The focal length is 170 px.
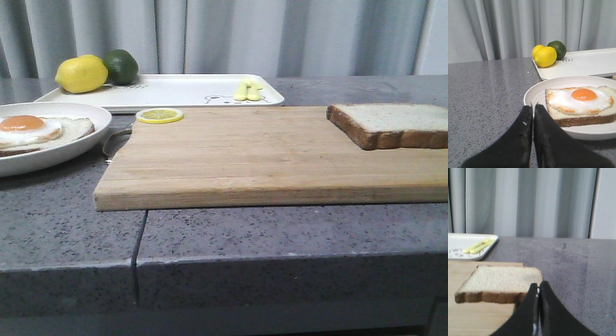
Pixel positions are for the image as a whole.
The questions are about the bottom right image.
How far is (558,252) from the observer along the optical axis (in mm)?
573

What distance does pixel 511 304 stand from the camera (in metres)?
0.278

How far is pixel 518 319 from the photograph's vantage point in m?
0.073

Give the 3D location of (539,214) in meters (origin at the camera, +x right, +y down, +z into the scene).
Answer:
(0.034, -0.173, 0.779)

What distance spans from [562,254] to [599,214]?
12.27 inches

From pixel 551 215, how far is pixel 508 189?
21.8cm

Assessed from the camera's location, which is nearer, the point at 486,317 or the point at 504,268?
the point at 486,317

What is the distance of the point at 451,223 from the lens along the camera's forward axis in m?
0.775

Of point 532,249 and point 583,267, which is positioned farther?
point 532,249

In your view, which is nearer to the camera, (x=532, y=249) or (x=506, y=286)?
(x=506, y=286)

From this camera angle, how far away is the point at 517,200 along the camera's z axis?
0.737 meters

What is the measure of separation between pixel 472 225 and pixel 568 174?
0.468m

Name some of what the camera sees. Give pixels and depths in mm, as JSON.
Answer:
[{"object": "bread", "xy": [501, 283], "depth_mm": 304}]

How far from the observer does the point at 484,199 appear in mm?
765

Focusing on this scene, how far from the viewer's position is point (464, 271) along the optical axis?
0.385 metres

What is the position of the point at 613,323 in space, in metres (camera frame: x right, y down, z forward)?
(0.124, 0.108, 0.262)

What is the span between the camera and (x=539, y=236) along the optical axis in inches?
31.86

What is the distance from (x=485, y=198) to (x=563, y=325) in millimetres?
779
